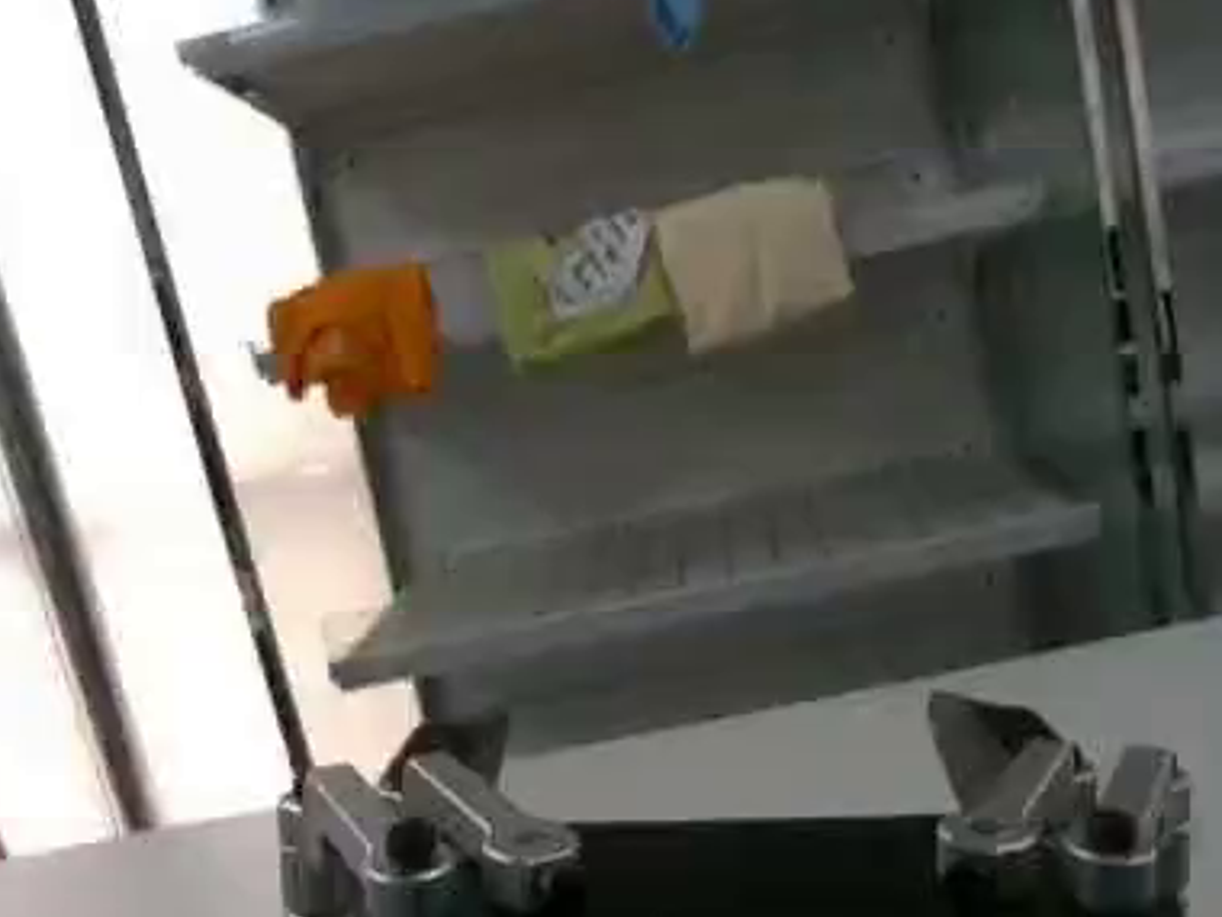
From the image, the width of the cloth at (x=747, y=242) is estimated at 184 millimeters.
